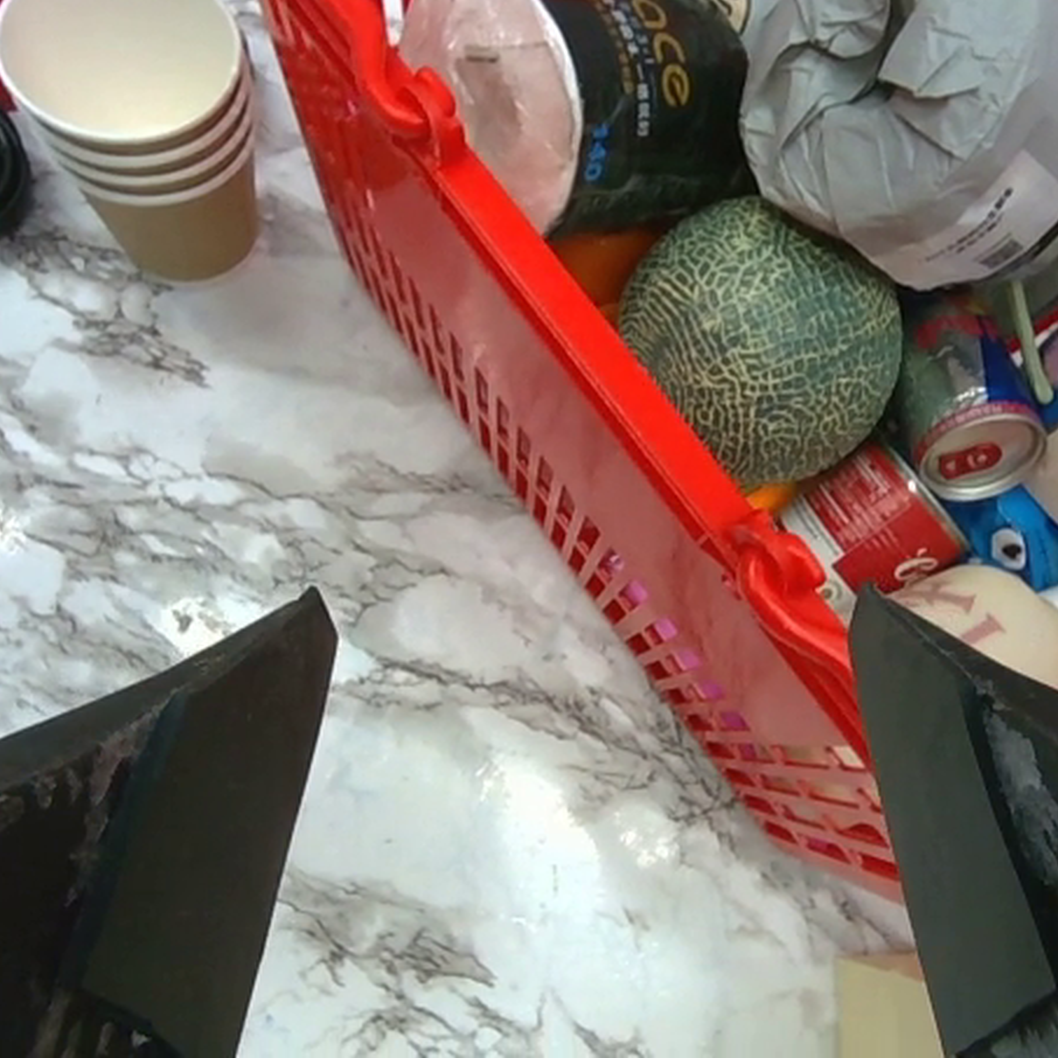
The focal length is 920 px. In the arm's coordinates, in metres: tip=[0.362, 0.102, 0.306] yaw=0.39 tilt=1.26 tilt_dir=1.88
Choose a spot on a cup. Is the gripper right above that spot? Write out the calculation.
Cup: pixel (117, 52)
Going straight down, the gripper lands at: (467, 779)
Offset right in the image: about -0.163 m
Offset up in the image: about 0.270 m
Image right, in the arm's axes = (cos(yaw), sin(yaw)) = (cos(0.39), sin(0.39)) = (0.925, 0.380)
Image up, in the arm's axes = (-sin(yaw), cos(yaw)) = (-0.380, 0.925)
Move = offset right * image right + offset up * image up = -0.163 * (0.925, 0.380) + 0.270 * (-0.380, 0.925) = (-0.253, 0.188) m
Goal = tip + move = (0.362, 0.102) + (-0.253, 0.188) = (0.109, 0.290) m
Length of the move = sqrt((-0.253)^2 + 0.188^2) = 0.315 m
Lined up (within 0.02 m)? 0.315 >= 0.02, so no
